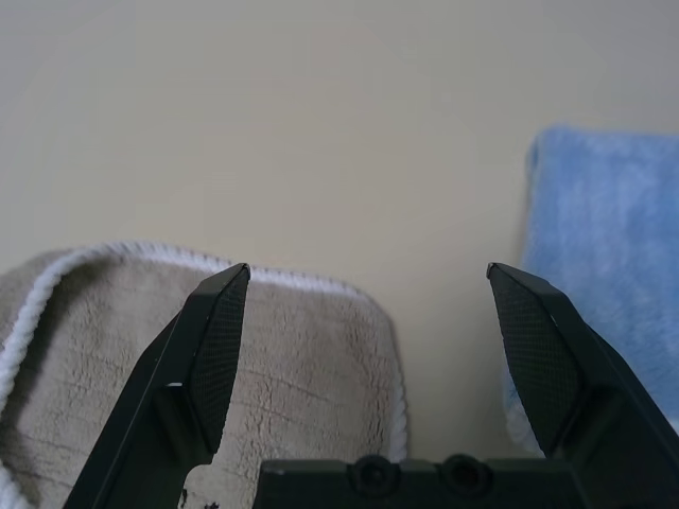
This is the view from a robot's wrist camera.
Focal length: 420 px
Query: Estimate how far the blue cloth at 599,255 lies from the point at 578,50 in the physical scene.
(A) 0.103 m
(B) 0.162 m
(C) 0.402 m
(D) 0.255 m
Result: (B)
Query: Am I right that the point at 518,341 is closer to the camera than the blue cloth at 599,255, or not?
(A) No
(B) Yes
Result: (B)
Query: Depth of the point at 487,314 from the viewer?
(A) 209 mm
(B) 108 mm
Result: (A)
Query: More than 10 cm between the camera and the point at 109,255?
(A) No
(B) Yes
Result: (B)
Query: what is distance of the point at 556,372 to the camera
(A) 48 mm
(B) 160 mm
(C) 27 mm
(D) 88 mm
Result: (D)
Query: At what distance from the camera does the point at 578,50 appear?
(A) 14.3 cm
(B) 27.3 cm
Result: (B)
